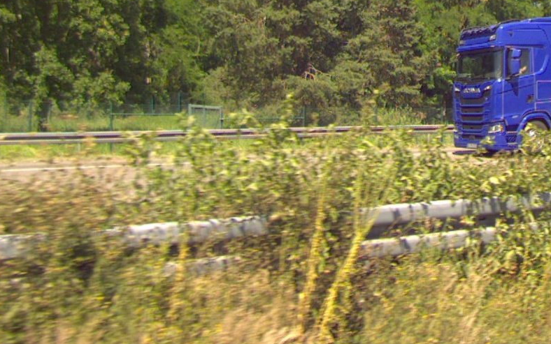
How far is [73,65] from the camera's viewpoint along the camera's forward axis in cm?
3385

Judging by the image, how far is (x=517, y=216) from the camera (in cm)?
431

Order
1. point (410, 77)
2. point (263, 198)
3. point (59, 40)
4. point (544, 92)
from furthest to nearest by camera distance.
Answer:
1. point (410, 77)
2. point (59, 40)
3. point (544, 92)
4. point (263, 198)

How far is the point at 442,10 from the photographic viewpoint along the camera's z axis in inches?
2599

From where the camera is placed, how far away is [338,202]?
12.4 feet

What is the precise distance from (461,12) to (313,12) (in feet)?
123

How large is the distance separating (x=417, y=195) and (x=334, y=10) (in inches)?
1589

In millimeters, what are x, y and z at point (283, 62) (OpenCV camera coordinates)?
(515, -6458, 42669)

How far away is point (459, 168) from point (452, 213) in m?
0.41

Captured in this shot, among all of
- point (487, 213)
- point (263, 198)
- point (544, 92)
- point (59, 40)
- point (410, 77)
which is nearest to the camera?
point (263, 198)

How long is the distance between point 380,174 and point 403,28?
201ft

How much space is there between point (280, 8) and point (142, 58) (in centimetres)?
1207

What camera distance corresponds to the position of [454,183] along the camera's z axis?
4.29 meters

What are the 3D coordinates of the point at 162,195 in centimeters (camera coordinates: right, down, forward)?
(-60, 11, 404)

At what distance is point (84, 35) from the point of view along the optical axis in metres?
30.0

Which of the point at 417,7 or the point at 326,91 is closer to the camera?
the point at 326,91

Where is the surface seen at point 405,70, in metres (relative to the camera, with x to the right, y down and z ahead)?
(11.95, -8.94, 62.53)

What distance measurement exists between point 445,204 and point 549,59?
53.8 ft

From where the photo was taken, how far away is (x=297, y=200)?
12.6ft

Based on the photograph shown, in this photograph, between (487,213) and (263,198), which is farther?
(487,213)

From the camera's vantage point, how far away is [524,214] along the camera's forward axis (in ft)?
13.6

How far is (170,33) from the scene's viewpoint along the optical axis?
177 ft

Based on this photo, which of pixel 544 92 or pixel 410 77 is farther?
pixel 410 77
